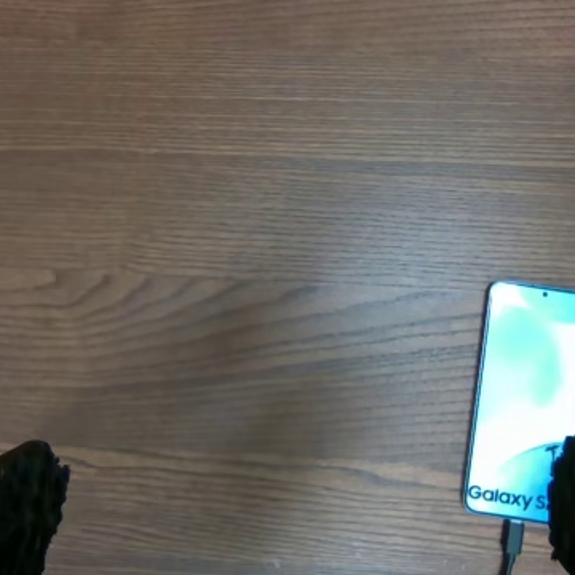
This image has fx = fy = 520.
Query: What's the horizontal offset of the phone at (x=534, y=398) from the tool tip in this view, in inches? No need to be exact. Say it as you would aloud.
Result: right six inches
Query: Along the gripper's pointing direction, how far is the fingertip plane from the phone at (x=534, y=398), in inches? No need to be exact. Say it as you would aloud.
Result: eight inches
